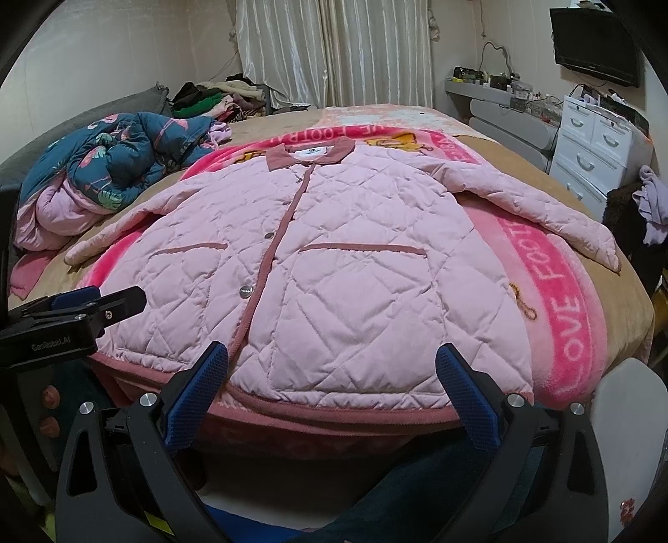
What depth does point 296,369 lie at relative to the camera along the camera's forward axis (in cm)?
19.7

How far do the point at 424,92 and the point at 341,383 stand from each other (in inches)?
123.05

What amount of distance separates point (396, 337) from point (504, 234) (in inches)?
10.77

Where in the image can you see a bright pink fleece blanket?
(560,301)

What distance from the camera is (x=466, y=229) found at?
0.298 metres

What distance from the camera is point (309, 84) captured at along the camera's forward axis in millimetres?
2275

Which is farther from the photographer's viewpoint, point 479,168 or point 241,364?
point 479,168

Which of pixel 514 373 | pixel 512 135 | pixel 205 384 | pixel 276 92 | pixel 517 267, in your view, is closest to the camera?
pixel 205 384

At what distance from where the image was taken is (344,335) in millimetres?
205

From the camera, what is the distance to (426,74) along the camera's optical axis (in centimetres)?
205.5

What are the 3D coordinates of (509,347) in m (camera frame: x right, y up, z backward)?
(0.150, -0.062, -0.173)

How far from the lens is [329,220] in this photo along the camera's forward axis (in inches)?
13.61

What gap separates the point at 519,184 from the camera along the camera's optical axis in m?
0.392

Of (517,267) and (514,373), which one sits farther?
(517,267)

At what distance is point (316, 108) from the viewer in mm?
2337

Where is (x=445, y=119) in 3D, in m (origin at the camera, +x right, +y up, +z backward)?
(0.596, 0.818, -1.076)

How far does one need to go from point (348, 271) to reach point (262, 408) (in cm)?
15.4

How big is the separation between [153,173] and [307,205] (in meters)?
0.888
